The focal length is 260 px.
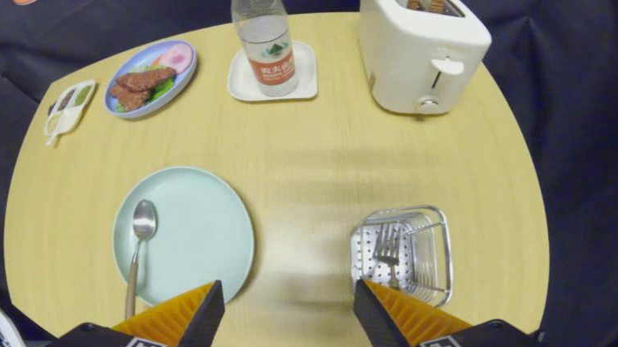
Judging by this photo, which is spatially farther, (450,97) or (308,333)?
(450,97)

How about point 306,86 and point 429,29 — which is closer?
point 429,29

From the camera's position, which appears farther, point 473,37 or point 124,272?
point 124,272

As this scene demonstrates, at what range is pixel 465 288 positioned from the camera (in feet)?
0.85

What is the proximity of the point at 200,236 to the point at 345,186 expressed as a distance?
19.7 cm

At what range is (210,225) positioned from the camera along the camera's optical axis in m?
0.30

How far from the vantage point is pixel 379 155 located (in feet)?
1.12

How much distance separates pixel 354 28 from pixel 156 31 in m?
0.53

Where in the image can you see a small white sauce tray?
(69, 108)

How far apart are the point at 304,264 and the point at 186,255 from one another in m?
0.15

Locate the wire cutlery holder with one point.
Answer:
(428,234)

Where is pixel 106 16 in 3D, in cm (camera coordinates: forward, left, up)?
(40.8, 53.4, 49.5)

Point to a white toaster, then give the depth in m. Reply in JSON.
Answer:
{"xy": [420, 51], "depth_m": 0.230}

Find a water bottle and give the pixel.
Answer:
(264, 31)

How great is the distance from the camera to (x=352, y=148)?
1.138 ft

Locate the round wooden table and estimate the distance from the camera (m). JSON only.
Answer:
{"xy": [299, 162], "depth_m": 0.342}

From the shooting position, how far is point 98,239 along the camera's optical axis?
0.30m

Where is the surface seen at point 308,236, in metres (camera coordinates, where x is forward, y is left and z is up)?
(0.304, 0.000, -0.087)

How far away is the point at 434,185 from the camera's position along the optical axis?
319mm

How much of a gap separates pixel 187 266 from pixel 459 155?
0.41 metres

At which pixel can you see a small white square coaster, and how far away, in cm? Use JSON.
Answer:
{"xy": [250, 86], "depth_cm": 39.2}

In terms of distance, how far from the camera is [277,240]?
304 mm

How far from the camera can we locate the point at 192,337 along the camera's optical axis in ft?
0.26
